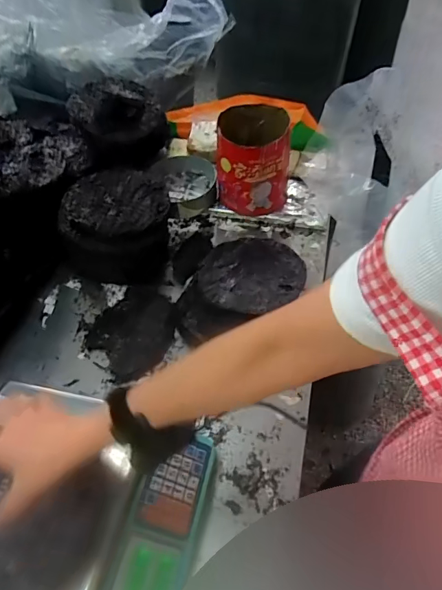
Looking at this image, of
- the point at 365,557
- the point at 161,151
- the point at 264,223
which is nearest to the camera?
the point at 365,557

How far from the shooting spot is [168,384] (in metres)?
0.400

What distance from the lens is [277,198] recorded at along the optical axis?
0.921m

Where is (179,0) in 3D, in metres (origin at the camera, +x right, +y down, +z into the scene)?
(-0.132, -0.936, 1.300)

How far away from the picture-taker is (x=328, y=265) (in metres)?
0.847

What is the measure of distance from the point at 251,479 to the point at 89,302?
45.7 centimetres

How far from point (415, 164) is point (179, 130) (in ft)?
2.123

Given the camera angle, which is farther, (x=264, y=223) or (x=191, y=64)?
(x=191, y=64)

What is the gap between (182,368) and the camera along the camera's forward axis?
1.300 feet

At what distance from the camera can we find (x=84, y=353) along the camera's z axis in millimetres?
769

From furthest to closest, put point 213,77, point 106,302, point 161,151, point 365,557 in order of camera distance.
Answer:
point 213,77, point 161,151, point 106,302, point 365,557

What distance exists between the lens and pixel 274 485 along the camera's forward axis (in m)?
0.628

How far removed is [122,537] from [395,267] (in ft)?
1.554

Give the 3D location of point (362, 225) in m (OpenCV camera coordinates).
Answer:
(0.273, -0.134, 0.796)

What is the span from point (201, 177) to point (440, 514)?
2.670 feet

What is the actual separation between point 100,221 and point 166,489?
47.8 cm

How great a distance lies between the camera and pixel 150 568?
1.756ft

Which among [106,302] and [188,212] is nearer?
[106,302]

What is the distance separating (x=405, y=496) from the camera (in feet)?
1.814

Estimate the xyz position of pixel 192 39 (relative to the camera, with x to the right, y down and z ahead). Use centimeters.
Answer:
(-8.4, -74.2, 119.3)

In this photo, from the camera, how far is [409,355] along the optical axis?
0.813 feet

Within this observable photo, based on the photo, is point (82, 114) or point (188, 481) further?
point (82, 114)

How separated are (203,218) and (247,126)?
0.228m
